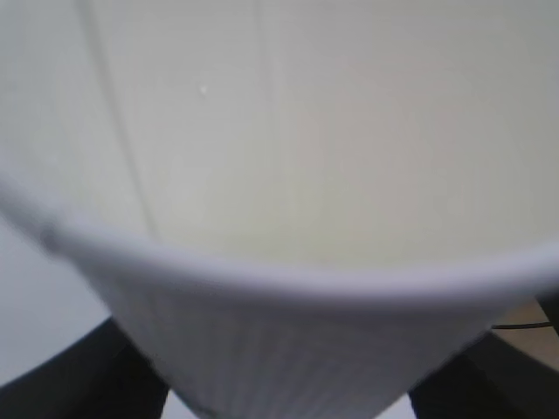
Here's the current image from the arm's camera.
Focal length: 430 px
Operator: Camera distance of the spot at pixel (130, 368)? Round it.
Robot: Around 0.08 m.
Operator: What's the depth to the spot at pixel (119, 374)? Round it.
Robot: Around 0.08 m.
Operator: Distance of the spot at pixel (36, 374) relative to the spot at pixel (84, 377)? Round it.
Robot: Around 0.01 m.
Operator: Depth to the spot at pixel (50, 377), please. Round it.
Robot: Around 0.07 m.
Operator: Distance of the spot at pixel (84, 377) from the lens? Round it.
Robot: Around 0.07 m.
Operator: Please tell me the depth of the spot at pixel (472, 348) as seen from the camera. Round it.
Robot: Around 0.08 m.
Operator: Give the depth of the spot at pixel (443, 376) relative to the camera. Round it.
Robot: Around 0.09 m.
